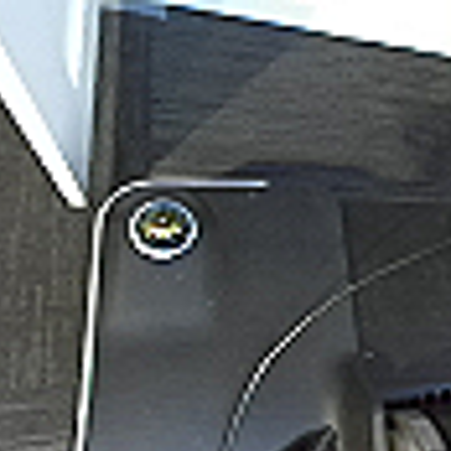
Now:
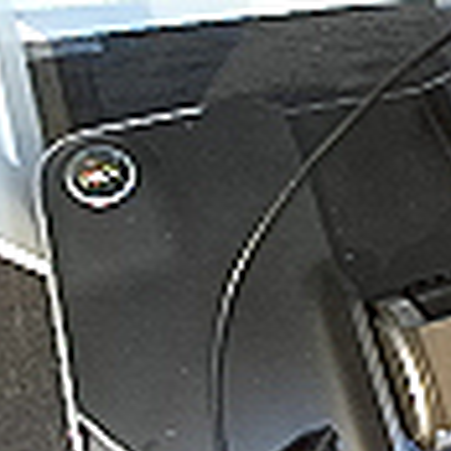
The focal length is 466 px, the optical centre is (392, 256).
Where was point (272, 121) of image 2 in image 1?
[328, 207]
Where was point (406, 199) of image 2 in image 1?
[430, 307]
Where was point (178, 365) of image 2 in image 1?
[192, 434]
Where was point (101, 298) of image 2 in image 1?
[133, 349]
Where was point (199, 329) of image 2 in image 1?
[220, 401]
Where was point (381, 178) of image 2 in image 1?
[411, 281]
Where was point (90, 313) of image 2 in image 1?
[120, 363]
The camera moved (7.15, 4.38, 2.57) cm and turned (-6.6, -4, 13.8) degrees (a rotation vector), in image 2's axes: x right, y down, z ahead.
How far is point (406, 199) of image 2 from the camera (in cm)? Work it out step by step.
Match in image 1: (430, 307)
Lens distortion: small
Without the rotation = (430, 307) rotated by (6.6, 4, -13.8) degrees = (467, 239)
Parallax in x = 467 - 406 = 61 px
Pixels from centre = 467 - 392 = 75 px
Depth = (focal length * move right - pixels from centre * move ahead) / parallax = (466 * 7.15 - 75 * 2.57) / 61 = (3331.9 - 192.75) / 61 = 3139.15 / 61 = 51.5 cm
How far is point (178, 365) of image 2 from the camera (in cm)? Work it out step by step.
Match in image 1: (192, 434)
Lens distortion: small
Without the rotation = (192, 434) rotated by (6.6, 4, -13.8) degrees = (275, 407)
Parallax in x = 275 - 178 = 97 px
Pixels from centre = 275 - 392 = -117 px
Depth = (focal length * move right - pixels from centre * move ahead) / parallax = (466 * 7.15 - (-117) * 2.57) / 97 = (3331.9 - (-300.69)) / 97 = 3632.59 / 97 = 37.4 cm
